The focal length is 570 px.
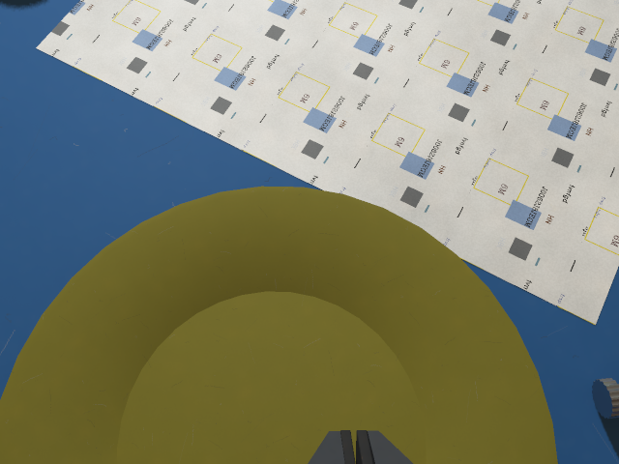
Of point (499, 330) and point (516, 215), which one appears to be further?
point (516, 215)

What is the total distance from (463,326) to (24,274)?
0.186 meters

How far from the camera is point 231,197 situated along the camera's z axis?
243 mm

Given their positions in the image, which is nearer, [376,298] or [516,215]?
[376,298]

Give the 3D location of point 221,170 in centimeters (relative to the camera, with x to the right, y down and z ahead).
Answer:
(-4.1, -2.8, 26.5)

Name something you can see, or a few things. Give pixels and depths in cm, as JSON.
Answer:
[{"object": "plate", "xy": [273, 344], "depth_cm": 22.9}, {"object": "bolt", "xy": [617, 397], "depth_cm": 20.9}]

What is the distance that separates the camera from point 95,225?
0.256 metres

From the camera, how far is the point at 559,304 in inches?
9.34

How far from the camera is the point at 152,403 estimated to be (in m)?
0.221

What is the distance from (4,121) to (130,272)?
0.372 ft

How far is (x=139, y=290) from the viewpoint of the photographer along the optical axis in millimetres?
232

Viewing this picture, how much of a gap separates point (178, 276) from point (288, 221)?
0.051 metres

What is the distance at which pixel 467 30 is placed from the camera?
0.962ft

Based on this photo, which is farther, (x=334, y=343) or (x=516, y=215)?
(x=516, y=215)

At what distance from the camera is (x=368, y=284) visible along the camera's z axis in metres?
0.233

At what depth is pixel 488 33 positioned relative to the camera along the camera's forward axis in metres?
0.292

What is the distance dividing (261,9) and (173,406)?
0.670 feet

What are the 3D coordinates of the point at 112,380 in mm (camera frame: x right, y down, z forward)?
(-77, 58, 222)
